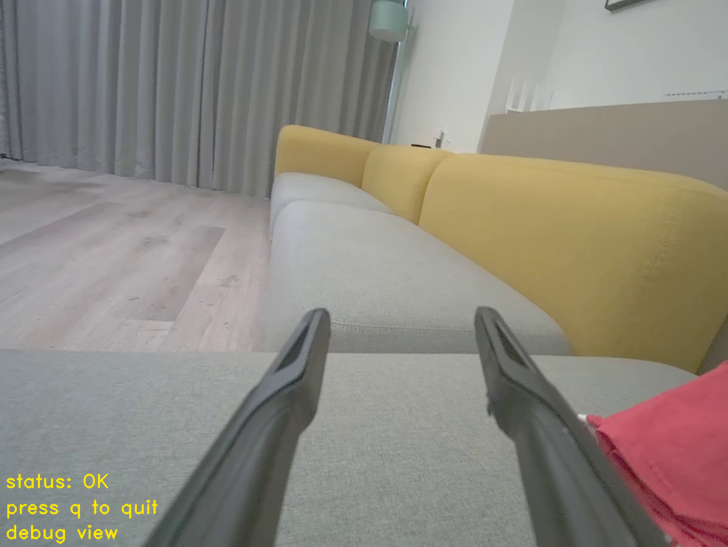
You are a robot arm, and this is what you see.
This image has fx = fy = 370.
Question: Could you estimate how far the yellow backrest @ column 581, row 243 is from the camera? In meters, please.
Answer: It's 0.76 meters away.

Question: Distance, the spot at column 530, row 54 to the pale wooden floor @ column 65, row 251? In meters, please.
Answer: approx 2.18 meters

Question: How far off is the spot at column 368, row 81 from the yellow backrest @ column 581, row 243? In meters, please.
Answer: It comes to 3.15 meters.

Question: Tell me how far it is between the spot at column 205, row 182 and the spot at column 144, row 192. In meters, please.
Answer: Looks like 0.68 meters.

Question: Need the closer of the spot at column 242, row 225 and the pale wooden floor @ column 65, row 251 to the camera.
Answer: The pale wooden floor @ column 65, row 251, I think.

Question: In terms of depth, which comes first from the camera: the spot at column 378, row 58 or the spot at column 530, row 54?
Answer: The spot at column 530, row 54 is nearer the lens.

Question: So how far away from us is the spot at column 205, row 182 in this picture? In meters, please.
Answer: About 3.38 meters from the camera.

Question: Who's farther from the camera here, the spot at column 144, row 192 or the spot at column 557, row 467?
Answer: The spot at column 144, row 192, by depth.

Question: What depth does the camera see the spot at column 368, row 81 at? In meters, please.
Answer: About 3.40 meters.

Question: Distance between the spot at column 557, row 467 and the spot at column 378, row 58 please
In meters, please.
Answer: Looks like 3.83 meters.

